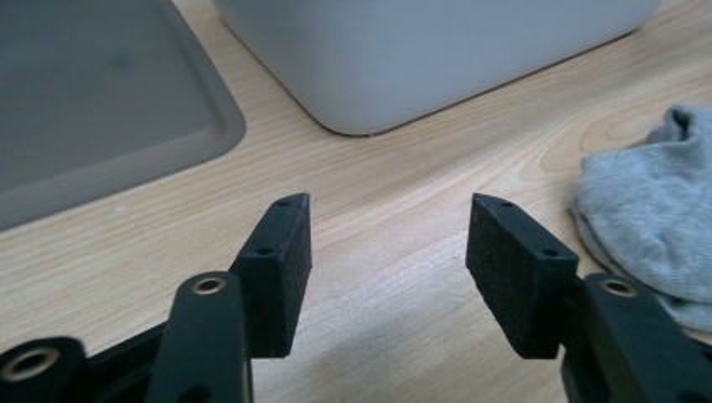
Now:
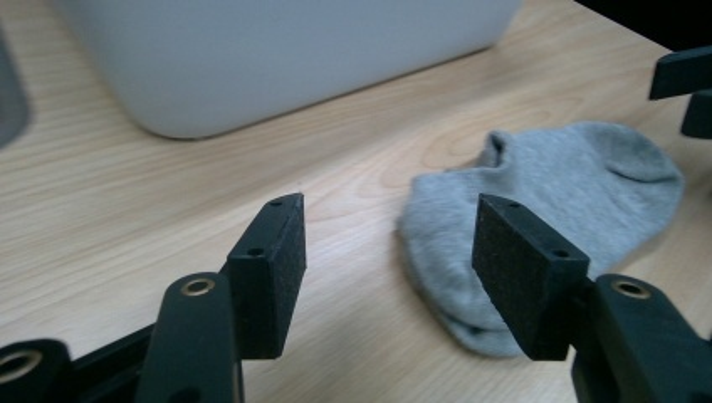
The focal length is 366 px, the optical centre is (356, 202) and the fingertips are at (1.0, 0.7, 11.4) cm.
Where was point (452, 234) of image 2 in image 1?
[640, 207]
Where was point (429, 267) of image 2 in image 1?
[617, 239]
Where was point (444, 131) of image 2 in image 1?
[598, 117]
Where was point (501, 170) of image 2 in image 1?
[689, 143]
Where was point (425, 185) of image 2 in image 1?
[600, 163]
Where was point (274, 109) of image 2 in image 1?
[432, 106]
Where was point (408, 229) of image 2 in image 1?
[588, 204]
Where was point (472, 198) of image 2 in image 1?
[656, 175]
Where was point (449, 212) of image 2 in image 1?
[633, 186]
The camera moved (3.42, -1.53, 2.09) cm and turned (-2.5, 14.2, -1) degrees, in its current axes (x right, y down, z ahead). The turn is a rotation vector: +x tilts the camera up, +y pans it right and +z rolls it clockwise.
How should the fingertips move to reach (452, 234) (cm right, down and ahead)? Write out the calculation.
Match in image 1: (640, 207)
Lens distortion: small
Without the rotation = (640, 207) rotated by (2.5, -14.2, 1) degrees = (516, 195)
Parallax in x = 516 - 452 = 64 px
Pixels from centre = 516 - 356 = 160 px
Depth = (focal length * move right - pixels from centre * move ahead) / parallax = (366 * 3.42 - 160 * 2.09) / 64 = (1251.72 - 334.4) / 64 = 917.32 / 64 = 14.3 cm
Right of the camera = (x - centre x) * depth / focal length = (452 - 356) * 14.3 / 366 = 3.8 cm
Down from the camera = (y - centre y) * depth / focal length = (234 - 202) * 14.3 / 366 = 1.3 cm
Offset = (right, down, depth) - fingertips = (3.8, 1.3, 14.3) - (1.0, 0.7, 11.4) = (2.8, 0.6, 2.9) cm
Is that point where the fingertips would close? no
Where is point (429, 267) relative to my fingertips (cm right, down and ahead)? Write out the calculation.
Match in image 1: (617, 239)
Lens distortion: small
Without the rotation = (617, 239) rotated by (2.5, -14.2, 1) degrees = (498, 222)
Parallax in x = 498 - 429 = 69 px
Pixels from centre = 498 - 356 = 142 px
Depth = (focal length * move right - pixels from centre * move ahead) / parallax = (366 * 3.42 - 142 * 2.09) / 69 = (1251.72 - 296.78) / 69 = 954.94 / 69 = 13.8 cm
Right of the camera = (x - centre x) * depth / focal length = (429 - 356) * 13.8 / 366 = 2.8 cm
Down from the camera = (y - centre y) * depth / focal length = (267 - 202) * 13.8 / 366 = 2.5 cm
Offset = (right, down, depth) - fingertips = (2.8, 2.5, 13.8) - (1.0, 0.7, 11.4) = (1.8, 1.8, 2.4) cm
Is that point where the fingertips would close? no
